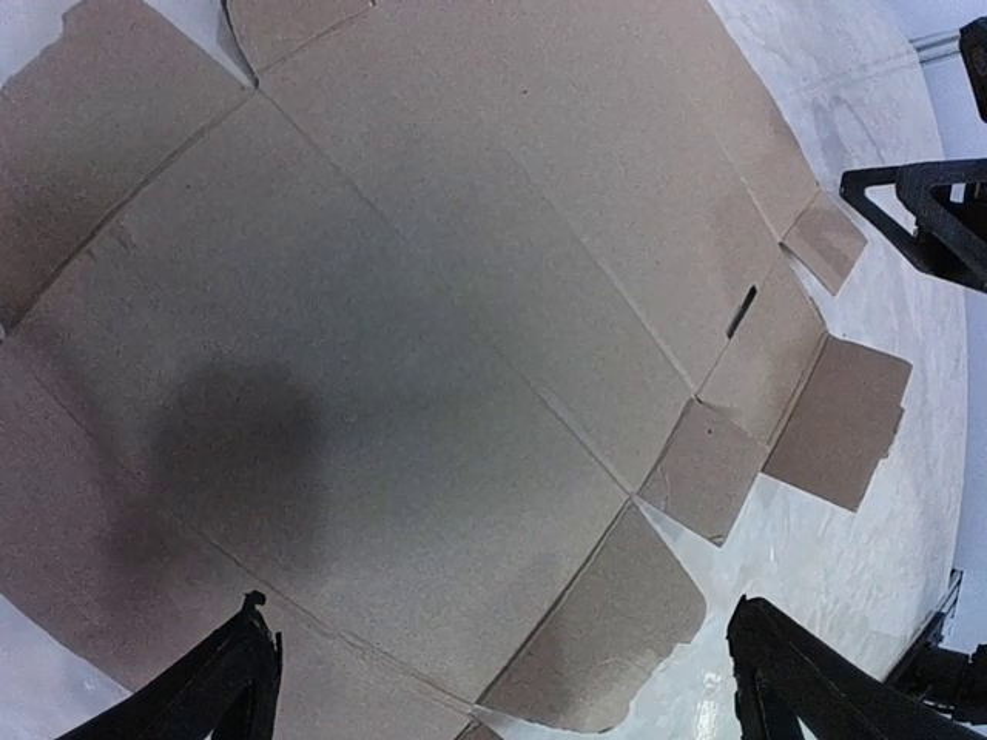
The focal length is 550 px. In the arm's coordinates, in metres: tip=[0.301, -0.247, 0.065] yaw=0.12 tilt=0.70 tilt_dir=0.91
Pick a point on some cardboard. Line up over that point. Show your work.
Cardboard: pixel (114, 96)
Going straight down, the gripper lands at: (395, 559)
Offset right in the picture ~ -0.080 m
Offset up in the picture ~ 0.123 m
Picture right, in the arm's axes = (cos(yaw), sin(yaw)) = (cos(0.12), sin(0.12)) = (0.993, 0.120)
Picture up, in the arm's axes = (-sin(yaw), cos(yaw)) = (-0.120, 0.993)
Move = offset right * picture right + offset up * picture up = -0.080 * (0.993, 0.120) + 0.123 * (-0.120, 0.993) = (-0.094, 0.113) m
Goal = tip + move = (0.301, -0.247) + (-0.094, 0.113) = (0.207, -0.134) m
Length of the move = sqrt((-0.094)**2 + 0.113**2) = 0.147 m
Lined up already (within 0.02 m)? 0.147 >= 0.02, so no
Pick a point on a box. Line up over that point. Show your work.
Box: pixel (409, 304)
Going straight down, the gripper lands at: (395, 559)
Offset right in the picture ~ 0.005 m
Offset up in the picture ~ 0.070 m
Picture right, in the arm's axes = (cos(yaw), sin(yaw)) = (cos(0.12), sin(0.12)) = (0.993, 0.120)
Picture up, in the arm's axes = (-sin(yaw), cos(yaw)) = (-0.120, 0.993)
Move = offset right * picture right + offset up * picture up = 0.005 * (0.993, 0.120) + 0.070 * (-0.120, 0.993) = (-0.003, 0.070) m
Goal = tip + move = (0.301, -0.247) + (-0.003, 0.070) = (0.298, -0.177) m
Length of the move = sqrt((-0.003)**2 + 0.070**2) = 0.070 m
Lined up already (within 0.02 m)? 0.070 >= 0.02, so no
